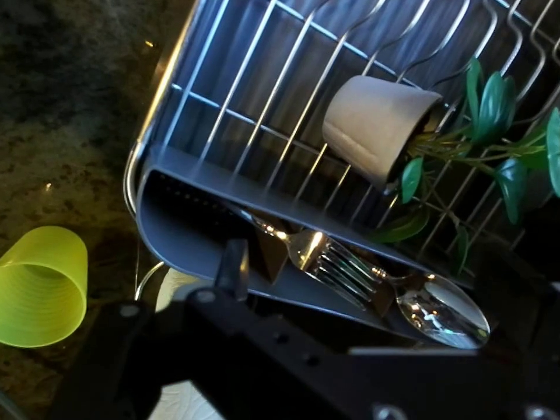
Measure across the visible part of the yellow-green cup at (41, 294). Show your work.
True size ≈ 7.7 cm
Opposite edges: (2, 256), (76, 328)
Size in the image = √((76 - 2)² + (328 - 256)²) = 103 px
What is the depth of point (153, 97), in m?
0.245
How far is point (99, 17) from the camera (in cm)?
32.5
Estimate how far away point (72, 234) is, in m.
0.381
